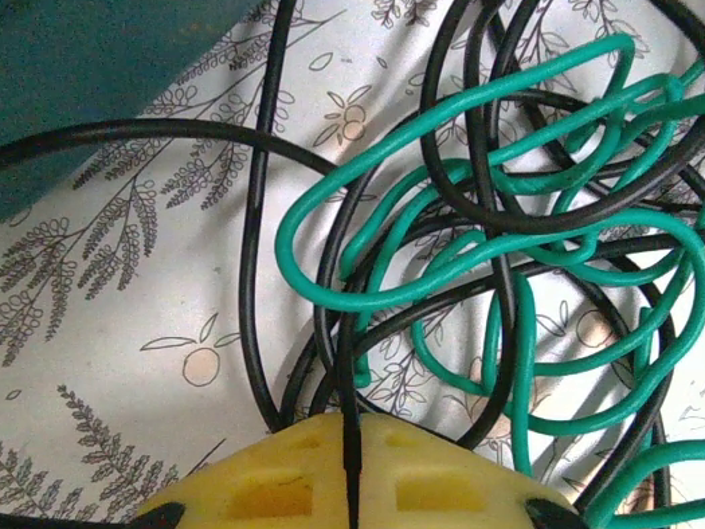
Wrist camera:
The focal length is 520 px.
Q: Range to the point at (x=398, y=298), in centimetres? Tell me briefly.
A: The depth of the point at (x=398, y=298) is 8.9 centimetres.
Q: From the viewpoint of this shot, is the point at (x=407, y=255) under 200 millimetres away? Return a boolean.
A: True
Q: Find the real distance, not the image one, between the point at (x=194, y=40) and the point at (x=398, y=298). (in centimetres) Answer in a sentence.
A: The point at (x=398, y=298) lies at a distance from the point at (x=194, y=40) of about 6.6 centimetres.
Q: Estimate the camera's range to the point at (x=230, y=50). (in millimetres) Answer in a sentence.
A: The estimated depth of the point at (x=230, y=50) from the camera is 123 millimetres.
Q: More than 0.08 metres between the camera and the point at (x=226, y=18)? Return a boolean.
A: True
